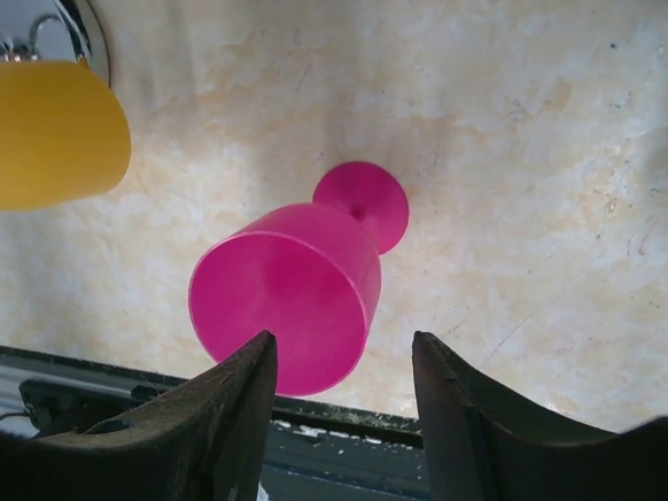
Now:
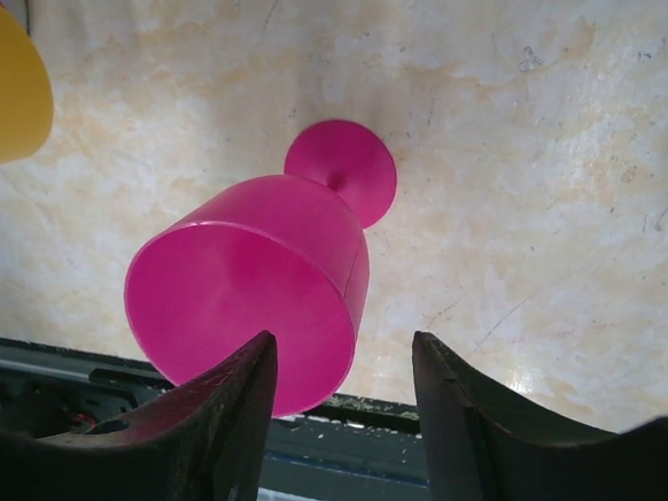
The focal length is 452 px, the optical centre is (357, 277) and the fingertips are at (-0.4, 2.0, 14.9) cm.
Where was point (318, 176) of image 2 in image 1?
[341, 206]
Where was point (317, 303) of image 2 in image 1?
[337, 309]
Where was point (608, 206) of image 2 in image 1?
[595, 233]
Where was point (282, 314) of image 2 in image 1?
[307, 319]
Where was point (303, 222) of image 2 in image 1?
[327, 235]
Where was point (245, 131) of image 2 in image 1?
[279, 172]
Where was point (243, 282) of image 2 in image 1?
[278, 290]
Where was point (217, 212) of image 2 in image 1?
[262, 226]
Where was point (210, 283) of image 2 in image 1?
[252, 291]
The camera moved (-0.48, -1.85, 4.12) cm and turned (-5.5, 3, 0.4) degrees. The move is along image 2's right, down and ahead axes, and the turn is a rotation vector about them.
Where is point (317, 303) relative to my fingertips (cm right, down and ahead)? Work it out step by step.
In image 1: (337, 309)
Lens distortion: small
Without the rotation = (337, 309) rotated by (5.5, -3, -0.4) degrees = (313, 266)
Parallax in y = 266 - 303 = -37 px
Pixels from centre = 266 - 277 = -11 px
Depth = (focal length * move down - pixels from centre * move ahead) / parallax = (452 * (-1.85) - (-11) * 4.12) / (-37) = (-836.2 - (-45.32)) / (-37) = -790.88 / (-37) = 21.4 cm
Right of the camera = (x - centre x) * depth / focal length = (317 - 357) * 21.4 / 452 = -1.9 cm
Down from the camera = (y - centre y) * depth / focal length = (303 - 277) * 21.4 / 452 = 1.2 cm
Offset = (right, down, depth) - fingertips = (-1.9, 1.2, 21.4) - (-0.4, 2.0, 14.9) = (-1.5, -0.8, 6.5) cm
If I closed now, would that point be between the fingertips? no
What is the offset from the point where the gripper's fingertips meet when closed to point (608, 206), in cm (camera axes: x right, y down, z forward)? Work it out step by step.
In image 1: (595, 233)
Lens distortion: small
Without the rotation = (595, 233) rotated by (5.5, -3, -0.4) degrees = (568, 189)
Parallax in x = 568 - 608 = -40 px
Pixels from centre = 568 - 357 = 211 px
Depth = (focal length * move right - pixels from centre * move ahead) / parallax = (452 * (-0.48) - 211 * 4.12) / (-40) = (-216.96 - 869.32) / (-40) = -1086.28 / (-40) = 27.2 cm
Right of the camera: about 15.3 cm
Down from the camera: about -4.3 cm
Offset = (right, down, depth) - fingertips = (15.3, -4.3, 27.2) - (-0.4, 2.0, 14.9) = (15.7, -6.3, 12.3) cm
If I closed now, would that point be between the fingertips? no
